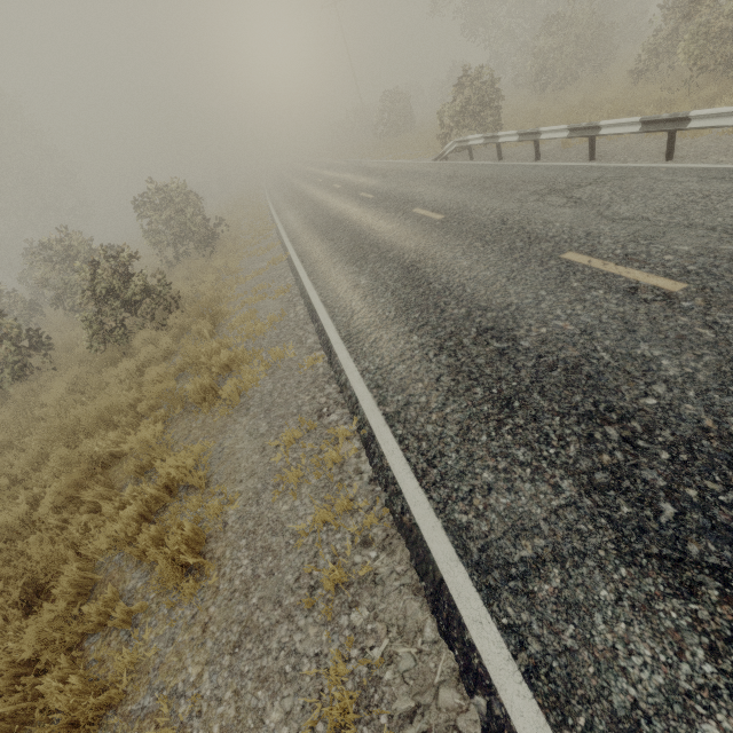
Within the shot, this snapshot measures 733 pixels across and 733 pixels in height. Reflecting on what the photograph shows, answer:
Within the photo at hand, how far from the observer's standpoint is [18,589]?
4027 millimetres

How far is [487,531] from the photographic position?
2.79 m

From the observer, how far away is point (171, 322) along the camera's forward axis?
9.82 meters

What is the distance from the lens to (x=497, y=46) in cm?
2480

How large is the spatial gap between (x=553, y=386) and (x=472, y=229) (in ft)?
16.5

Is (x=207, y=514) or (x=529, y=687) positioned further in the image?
(x=207, y=514)

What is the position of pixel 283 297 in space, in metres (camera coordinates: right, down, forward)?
(-2.08, -1.74, 9.19)

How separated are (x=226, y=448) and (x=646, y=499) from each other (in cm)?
463

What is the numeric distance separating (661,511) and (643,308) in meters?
2.44

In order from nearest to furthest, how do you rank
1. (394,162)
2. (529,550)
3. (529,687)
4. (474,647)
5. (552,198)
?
(529,687), (474,647), (529,550), (552,198), (394,162)

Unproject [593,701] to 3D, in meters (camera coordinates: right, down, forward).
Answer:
(1.19, 1.75, 1.92)

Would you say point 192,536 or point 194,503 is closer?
point 192,536

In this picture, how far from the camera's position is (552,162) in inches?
405

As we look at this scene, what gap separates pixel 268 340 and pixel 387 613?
5670 millimetres

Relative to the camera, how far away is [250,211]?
84.6 feet

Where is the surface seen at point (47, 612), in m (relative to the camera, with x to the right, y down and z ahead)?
(-3.01, 2.32, 3.46)

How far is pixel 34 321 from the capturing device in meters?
19.5

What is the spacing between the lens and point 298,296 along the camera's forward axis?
8805mm

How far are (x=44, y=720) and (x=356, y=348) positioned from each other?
4.77m

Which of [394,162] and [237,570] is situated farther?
[394,162]

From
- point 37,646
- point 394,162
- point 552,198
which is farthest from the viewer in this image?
point 394,162

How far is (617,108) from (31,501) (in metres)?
16.2

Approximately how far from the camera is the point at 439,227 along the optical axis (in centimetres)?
842
